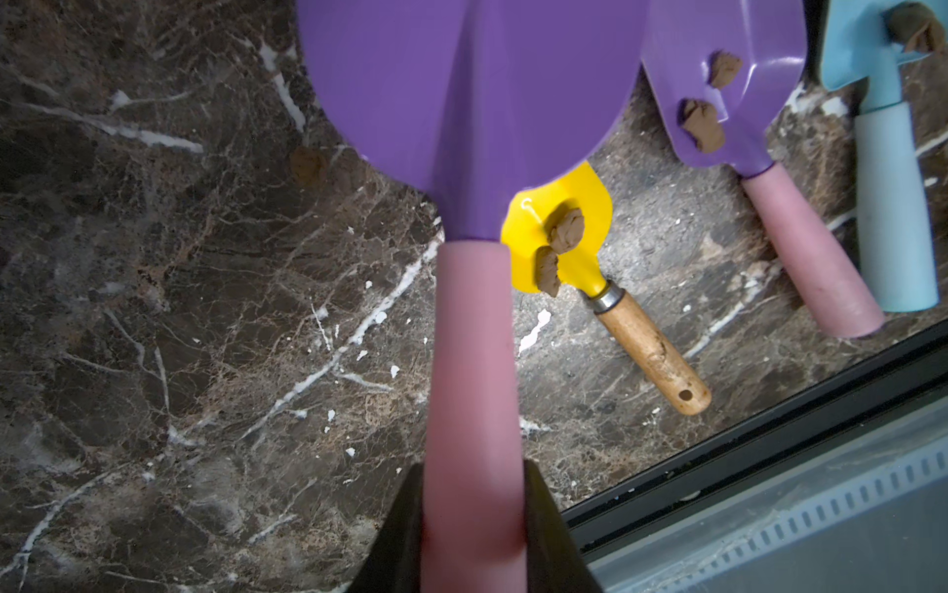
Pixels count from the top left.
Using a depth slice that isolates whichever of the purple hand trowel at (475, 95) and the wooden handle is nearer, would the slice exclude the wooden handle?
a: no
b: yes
b

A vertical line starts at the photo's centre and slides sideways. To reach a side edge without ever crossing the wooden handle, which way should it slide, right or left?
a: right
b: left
b

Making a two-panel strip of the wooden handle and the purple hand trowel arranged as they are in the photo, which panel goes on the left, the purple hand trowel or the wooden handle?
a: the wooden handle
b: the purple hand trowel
b

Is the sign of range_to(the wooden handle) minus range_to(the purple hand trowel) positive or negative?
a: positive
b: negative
a

